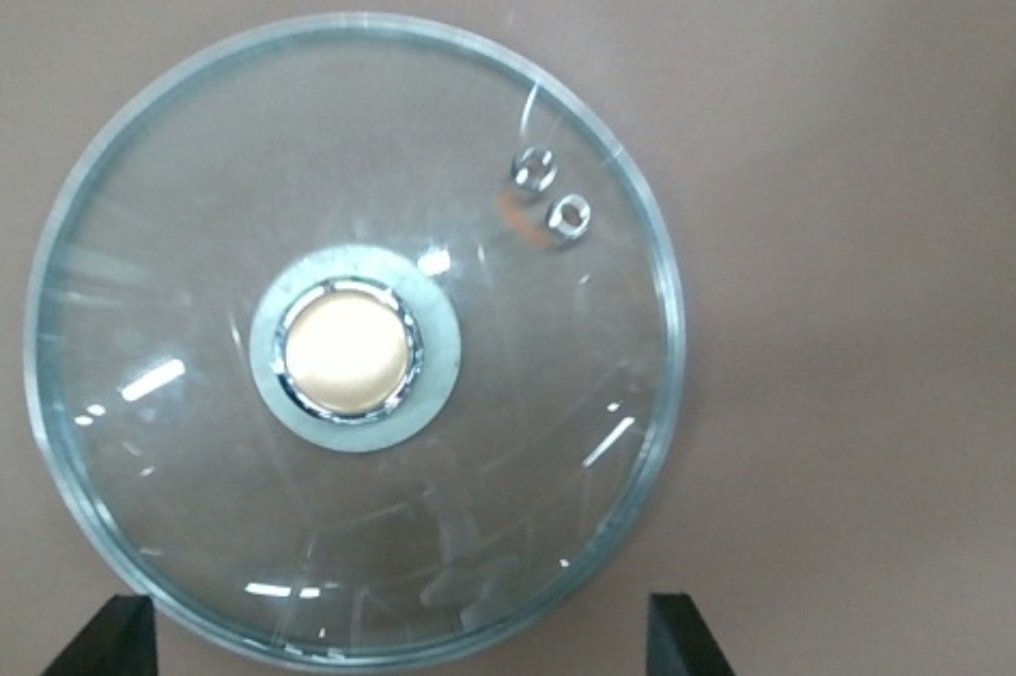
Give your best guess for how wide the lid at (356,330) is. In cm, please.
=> Approximately 24.4 cm.
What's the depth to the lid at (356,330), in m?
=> Approximately 0.265 m.
